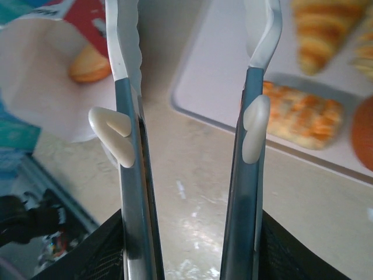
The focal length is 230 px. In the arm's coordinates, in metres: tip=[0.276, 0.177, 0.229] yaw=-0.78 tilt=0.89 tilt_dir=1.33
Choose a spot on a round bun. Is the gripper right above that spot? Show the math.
Round bun: at (364, 133)
Spot straight below the gripper: (190, 216)
Offset right in the image ≈ 0.083 m
Offset up in the image ≈ 0.065 m
Image right, in the arm's axes = (cos(yaw), sin(yaw)) = (cos(-0.78), sin(-0.78)) = (0.711, -0.703)
Image up, in the arm's axes = (-sin(yaw), cos(yaw)) = (0.703, 0.711)
Move = offset right × image right + offset up × image up = 0.083 × (0.711, -0.703) + 0.065 × (0.703, 0.711) = (0.105, -0.012) m
New position = tip + move = (0.276, 0.177) + (0.105, -0.012) = (0.381, 0.165) m
Length of the move = √(0.105² + (-0.012)²) = 0.106 m
Lined up (within 0.02 m)? 0.106 ≥ 0.02, so no
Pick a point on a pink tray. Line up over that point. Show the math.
Pink tray: at (212, 82)
Spot straight below the gripper: (190, 216)
Offset right in the image ≈ -0.092 m, ignoring height (the point only appears right of the landing spot because of the viewpoint)
Offset up in the image ≈ 0.184 m
Image right, in the arm's axes = (cos(yaw), sin(yaw)) = (cos(-0.78), sin(-0.78)) = (0.711, -0.703)
Image up, in the arm's axes = (-sin(yaw), cos(yaw)) = (0.703, 0.711)
Move = offset right × image right + offset up × image up = -0.092 × (0.711, -0.703) + 0.184 × (0.703, 0.711) = (0.064, 0.196) m
New position = tip + move = (0.276, 0.177) + (0.064, 0.196) = (0.340, 0.373) m
Length of the move = √(0.064² + 0.196²) = 0.206 m
Lined up to begin with (within 0.02 m)? 0.206 ≥ 0.02, so no
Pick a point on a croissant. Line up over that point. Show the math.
Croissant: at (320, 30)
Spot straight below the gripper: (190, 216)
Offset right in the image ≈ 0.063 m
Offset up in the image ≈ 0.190 m
Image right, in the arm's axes = (cos(yaw), sin(yaw)) = (cos(-0.78), sin(-0.78)) = (0.711, -0.703)
Image up, in the arm's axes = (-sin(yaw), cos(yaw)) = (0.703, 0.711)
Move = offset right × image right + offset up × image up = 0.063 × (0.711, -0.703) + 0.190 × (0.703, 0.711) = (0.178, 0.091) m
New position = tip + move = (0.276, 0.177) + (0.178, 0.091) = (0.454, 0.268) m
Length of the move = √(0.178² + 0.091²) = 0.200 m
Lined up to begin with (within 0.02 m)? 0.200 ≥ 0.02, so no
